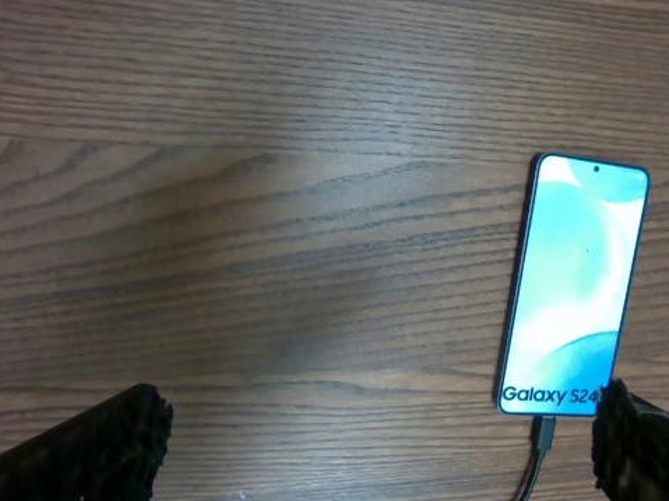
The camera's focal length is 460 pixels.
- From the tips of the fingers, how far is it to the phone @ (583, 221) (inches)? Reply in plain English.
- The gap from the gripper tips to the phone @ (583, 221) is around 8.4 inches.
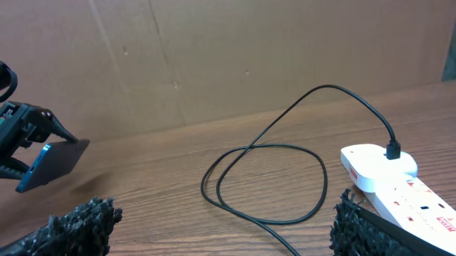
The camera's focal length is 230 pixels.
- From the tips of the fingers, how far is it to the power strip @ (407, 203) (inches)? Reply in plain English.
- The gap from the gripper tips to the power strip @ (407, 203) is around 10.6 inches.
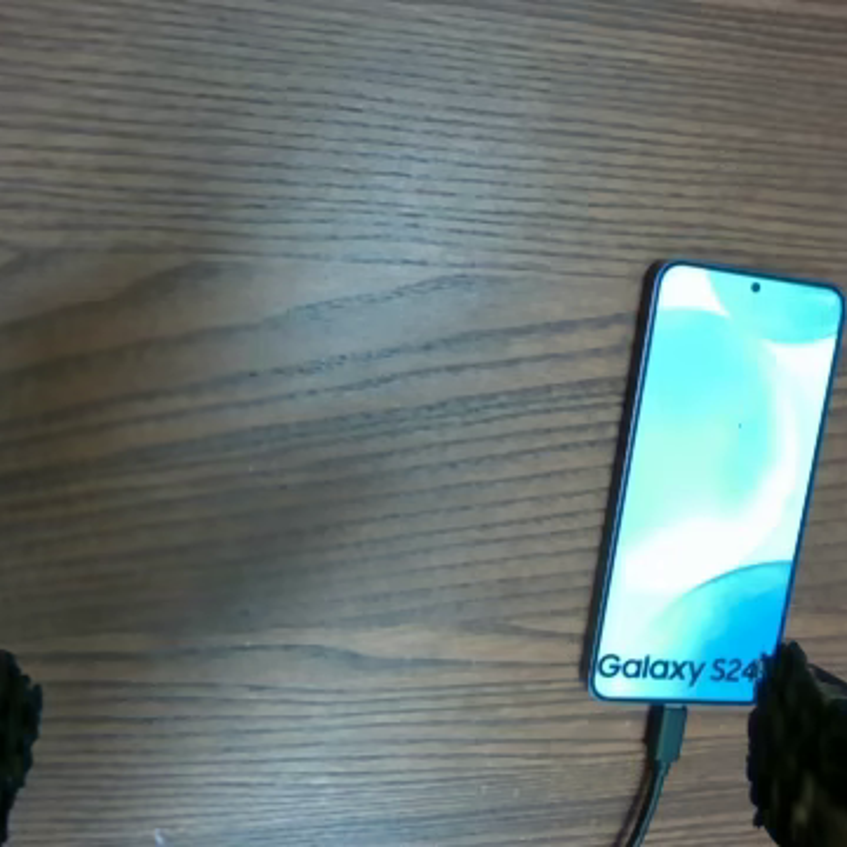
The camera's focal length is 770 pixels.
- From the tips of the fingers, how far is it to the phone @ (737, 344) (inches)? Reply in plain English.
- The gap from the gripper tips to the phone @ (737, 344) is around 8.5 inches.
